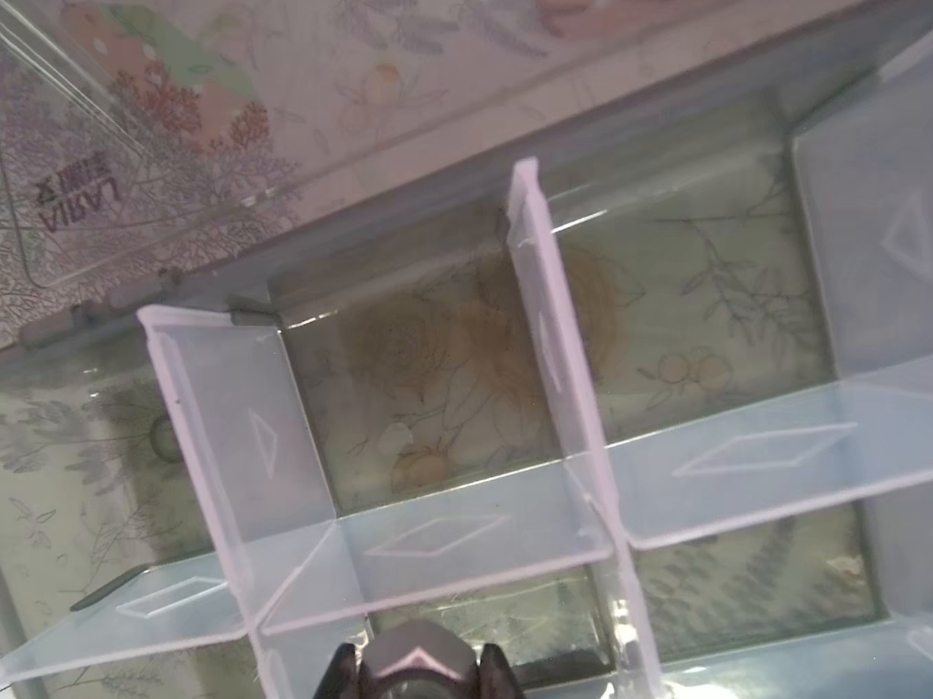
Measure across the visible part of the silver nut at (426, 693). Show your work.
Physical size ≈ 2.1 cm
Endpoints: (361, 693), (476, 693)
Size in the image = 476 − 361 = 115 px
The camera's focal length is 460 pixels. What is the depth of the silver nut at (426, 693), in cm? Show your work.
Distance = focal length × physical size ÷ size in the image = 460 × 2.1 ÷ 115 = 8.4 cm
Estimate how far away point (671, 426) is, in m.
0.13
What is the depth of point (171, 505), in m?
0.16
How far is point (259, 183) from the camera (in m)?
0.14
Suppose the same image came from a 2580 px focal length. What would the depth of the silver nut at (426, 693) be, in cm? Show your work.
Distance = focal length × physical size ÷ size in the image = 2580 × 2.1 ÷ 115 = 47.1 cm
